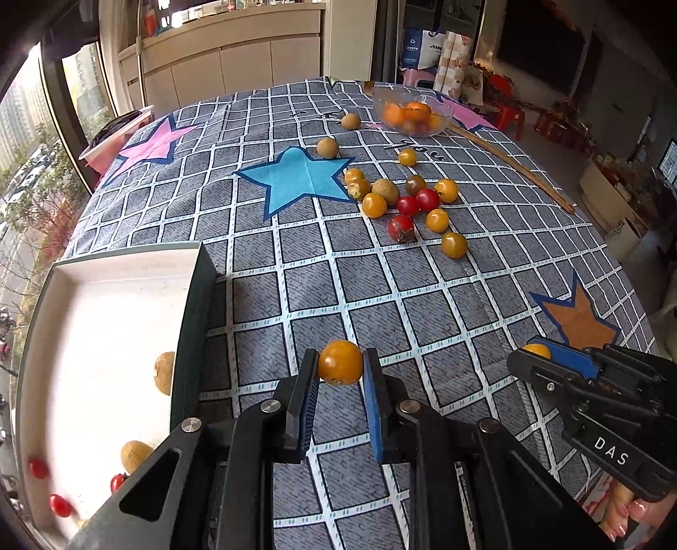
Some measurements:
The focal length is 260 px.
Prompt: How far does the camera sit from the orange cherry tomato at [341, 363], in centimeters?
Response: The orange cherry tomato at [341, 363] sits about 11.2 centimeters away.

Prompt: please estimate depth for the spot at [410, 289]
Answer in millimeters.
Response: Approximately 188 millimeters.

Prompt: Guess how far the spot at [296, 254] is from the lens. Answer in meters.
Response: The spot at [296, 254] sits about 0.200 meters away.

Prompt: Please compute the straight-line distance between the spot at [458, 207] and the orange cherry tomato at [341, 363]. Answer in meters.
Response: About 0.216 meters, straight-line.

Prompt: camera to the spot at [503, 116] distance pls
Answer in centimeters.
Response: Maybe 153.2 centimeters.

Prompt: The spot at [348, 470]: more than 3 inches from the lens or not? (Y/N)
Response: Y

